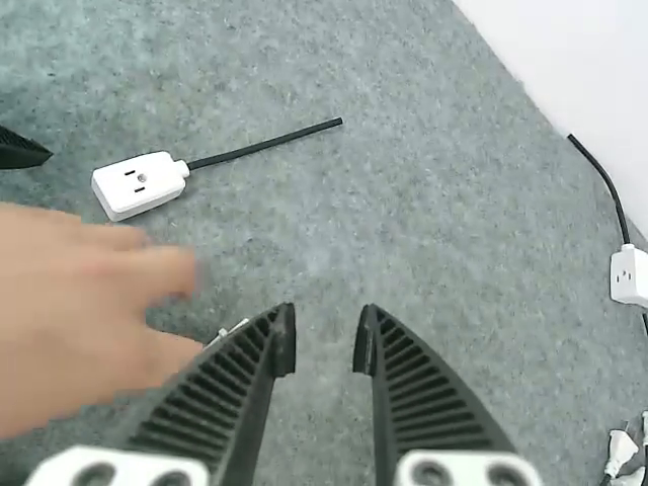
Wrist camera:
[request] Let me know the depth of the spot at column 168, row 29.
a: 33.2 centimeters b: 222.5 centimeters c: 118.0 centimeters d: 62.6 centimeters
[reply] a
[request] From the camera, how far is the spot at column 1, row 362?
a: 13.3 centimeters b: 27.3 centimeters c: 19.1 centimeters
[reply] a
[request] Camera distance of the spot at column 196, row 201?
a: 20.9 centimeters b: 45.5 centimeters c: 30.9 centimeters
[reply] c
[request] Looking at this photo, is the spot at column 351, row 436 or the spot at column 527, row 312 farther from where the picture was taken?
a: the spot at column 527, row 312 b: the spot at column 351, row 436
[reply] a
[request] Between the spot at column 372, row 168 and the spot at column 79, row 144, which is at greater depth?
a: the spot at column 79, row 144 b: the spot at column 372, row 168
[reply] b
[request] What is the true 3D distance from the spot at column 351, row 436 to the spot at column 1, row 362?
a: 100.8 centimeters b: 22.7 centimeters c: 47.8 centimeters d: 10.8 centimeters
[reply] b
